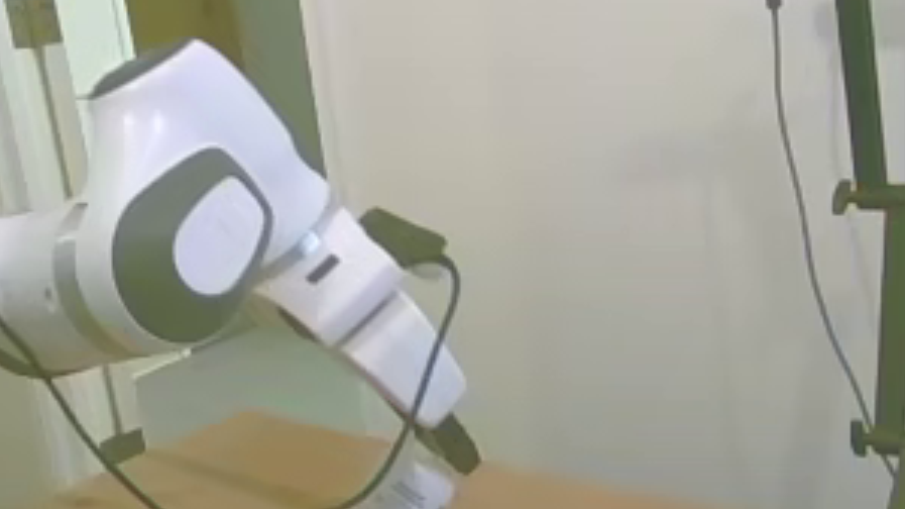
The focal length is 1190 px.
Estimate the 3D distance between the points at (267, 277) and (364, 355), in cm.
7.6
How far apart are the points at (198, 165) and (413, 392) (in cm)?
17.8
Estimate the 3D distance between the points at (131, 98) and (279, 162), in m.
0.092
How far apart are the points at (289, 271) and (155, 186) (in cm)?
11.1
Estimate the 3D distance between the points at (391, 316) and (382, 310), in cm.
0.7
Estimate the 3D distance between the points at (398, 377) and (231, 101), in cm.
18.1
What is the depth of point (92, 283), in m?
0.601
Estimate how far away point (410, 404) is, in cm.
68.4
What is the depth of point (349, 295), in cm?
66.5
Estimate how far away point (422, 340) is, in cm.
68.0
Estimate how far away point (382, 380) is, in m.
0.675
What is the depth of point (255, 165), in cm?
66.6
